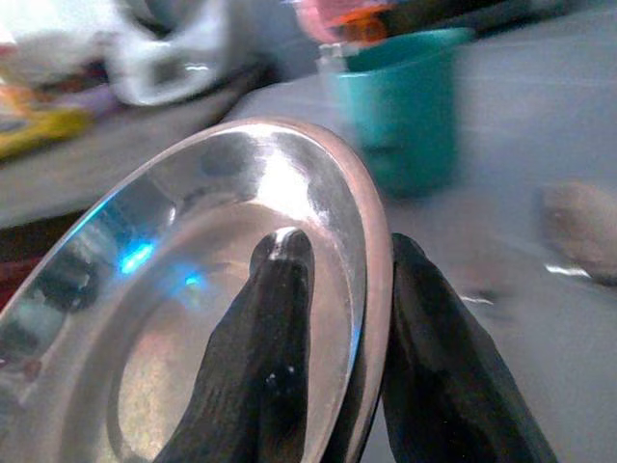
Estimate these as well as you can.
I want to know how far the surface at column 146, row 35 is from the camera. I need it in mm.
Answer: 863 millimeters
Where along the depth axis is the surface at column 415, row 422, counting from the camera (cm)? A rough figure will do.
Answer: 6 centimeters
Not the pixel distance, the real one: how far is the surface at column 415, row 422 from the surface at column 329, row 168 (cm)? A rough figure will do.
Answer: 7 centimeters
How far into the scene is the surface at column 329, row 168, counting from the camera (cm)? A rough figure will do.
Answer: 12 centimeters
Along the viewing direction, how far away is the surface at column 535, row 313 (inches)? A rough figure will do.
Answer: 6 inches
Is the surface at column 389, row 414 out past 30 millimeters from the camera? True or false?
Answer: true
